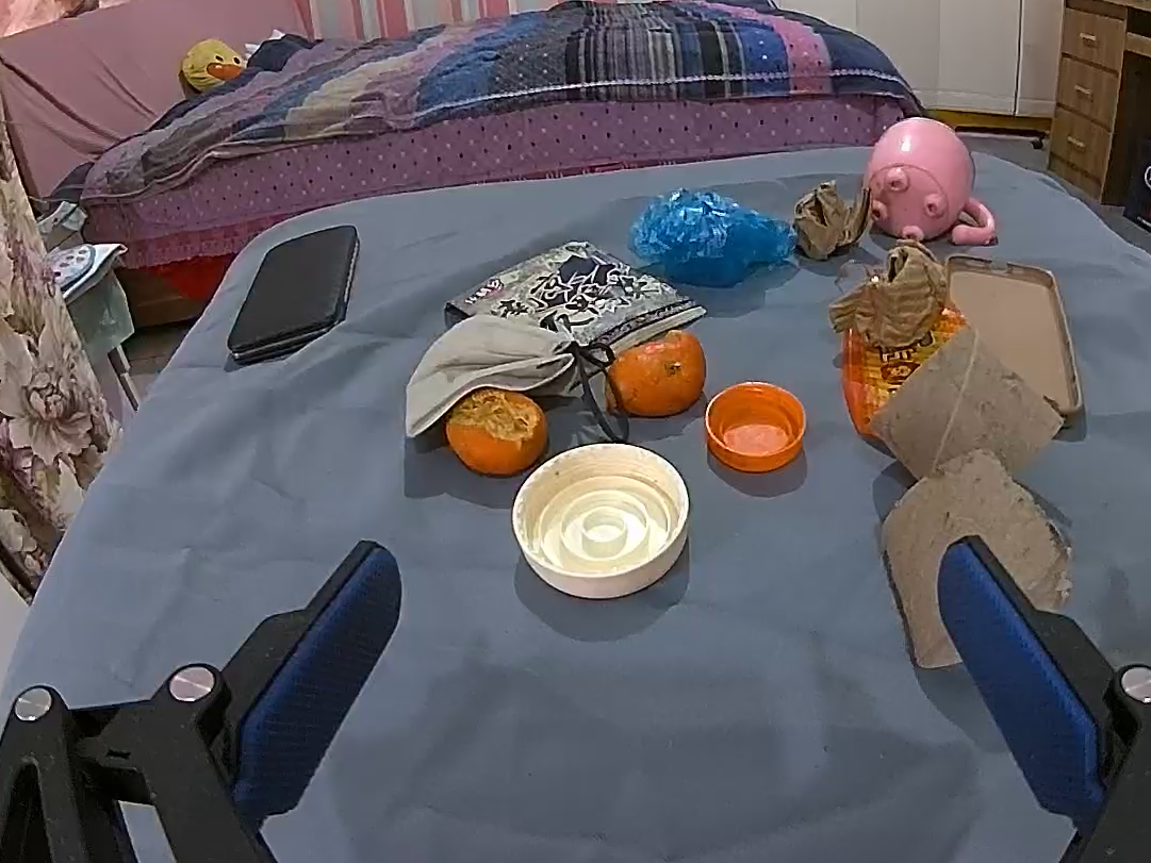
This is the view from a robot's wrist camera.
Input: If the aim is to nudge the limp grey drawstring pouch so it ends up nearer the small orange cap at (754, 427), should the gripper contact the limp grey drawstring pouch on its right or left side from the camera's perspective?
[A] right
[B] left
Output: B
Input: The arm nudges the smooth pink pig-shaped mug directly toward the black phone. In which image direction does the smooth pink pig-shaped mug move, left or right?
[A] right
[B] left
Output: B
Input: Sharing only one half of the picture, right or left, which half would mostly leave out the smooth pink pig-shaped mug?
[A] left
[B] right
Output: A
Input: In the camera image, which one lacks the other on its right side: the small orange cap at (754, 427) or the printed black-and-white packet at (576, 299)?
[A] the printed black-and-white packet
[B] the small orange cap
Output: B
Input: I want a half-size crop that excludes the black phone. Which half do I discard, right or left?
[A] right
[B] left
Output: B
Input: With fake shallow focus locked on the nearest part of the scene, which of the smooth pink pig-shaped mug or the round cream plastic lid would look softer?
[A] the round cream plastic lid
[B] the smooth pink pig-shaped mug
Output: B
